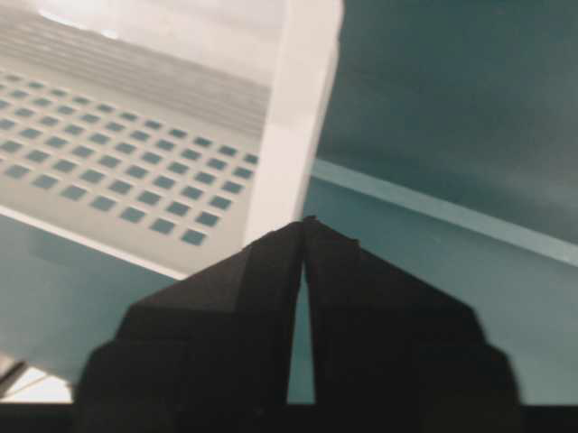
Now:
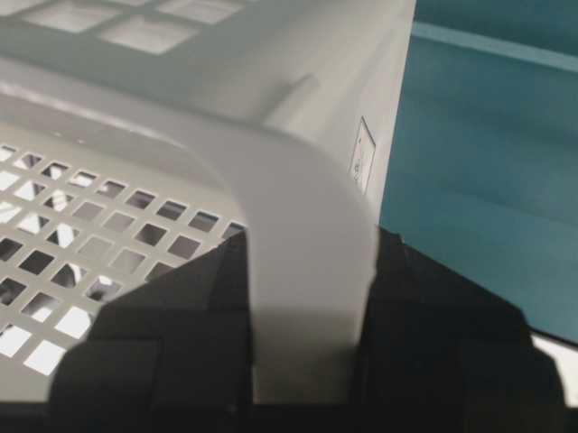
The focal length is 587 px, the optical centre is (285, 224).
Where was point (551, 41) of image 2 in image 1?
[369, 165]
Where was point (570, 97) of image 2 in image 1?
[399, 240]
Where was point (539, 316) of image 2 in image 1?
out of view
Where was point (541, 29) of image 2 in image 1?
[354, 147]
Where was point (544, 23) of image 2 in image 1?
[357, 140]
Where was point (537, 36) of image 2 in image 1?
[350, 156]
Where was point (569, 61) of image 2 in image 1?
[395, 194]
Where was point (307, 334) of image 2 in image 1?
out of view
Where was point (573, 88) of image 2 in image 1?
[402, 229]
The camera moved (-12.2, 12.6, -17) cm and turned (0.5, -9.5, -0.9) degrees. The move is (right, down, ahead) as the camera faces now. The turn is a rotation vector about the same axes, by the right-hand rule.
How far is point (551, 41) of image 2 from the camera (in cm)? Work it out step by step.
Same point in image 1: (369, 165)
Lens distortion: small
Without the rotation = (369, 165) rotated by (-0.5, 9.5, 0.9) degrees = (473, 170)
Disparity in y = 170 − 41 = 129 px
Pixels from centre = 170 − 224 = -54 px
Depth = (focal length × move down − pixels from centre × move ahead) / disparity = (587 × 12.6 − (-54) × (-17)) / 129 = (7396.2 − 918) / 129 = 6478.2 / 129 = 50.2 cm
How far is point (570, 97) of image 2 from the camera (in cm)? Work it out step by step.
Same point in image 1: (399, 240)
Lens distortion: small
Without the rotation = (399, 240) rotated by (-0.5, 9.5, 0.9) degrees = (504, 249)
Disparity in y = 249 − 97 = 152 px
Pixels from centre = 249 − 224 = 25 px
Depth = (focal length × move down − pixels from centre × move ahead) / disparity = (587 × 12.6 − 25 × (-17)) / 152 = (7396.2 − (-425)) / 152 = 7821.2 / 152 = 51.5 cm
